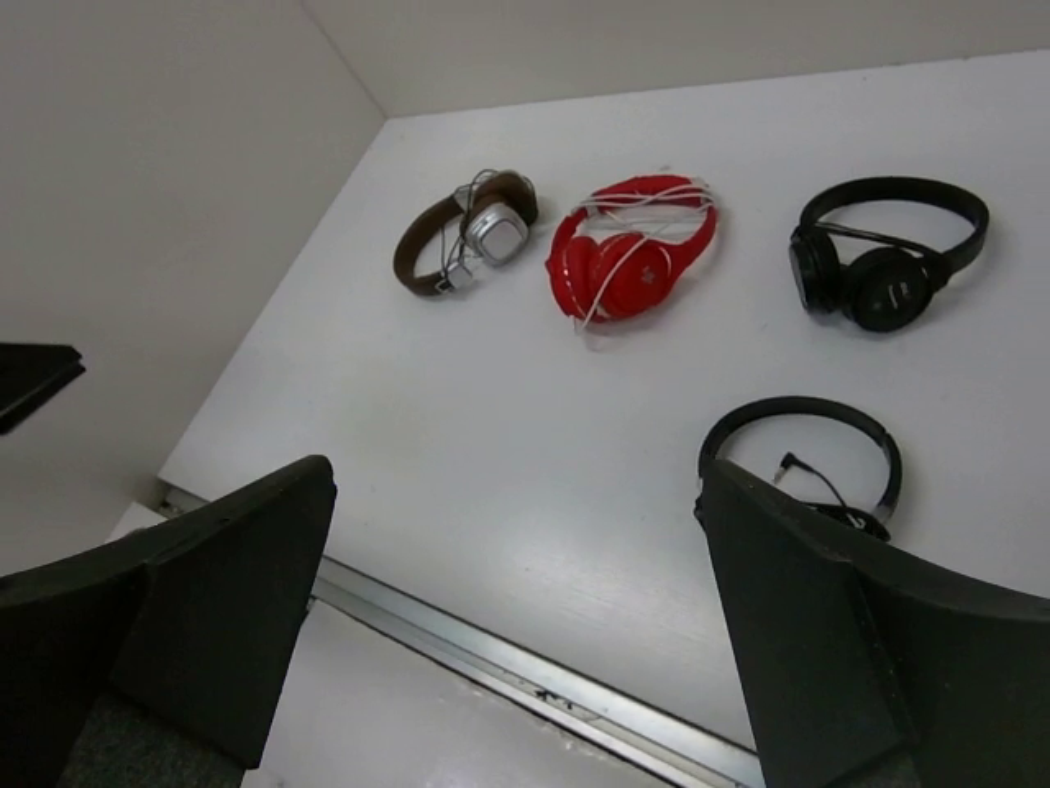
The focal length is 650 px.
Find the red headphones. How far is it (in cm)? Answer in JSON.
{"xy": [617, 278], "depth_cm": 61.8}
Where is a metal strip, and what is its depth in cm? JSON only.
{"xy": [635, 731], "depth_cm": 47.9}
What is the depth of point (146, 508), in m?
0.854
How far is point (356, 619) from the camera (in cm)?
62.7
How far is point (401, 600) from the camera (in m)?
0.622
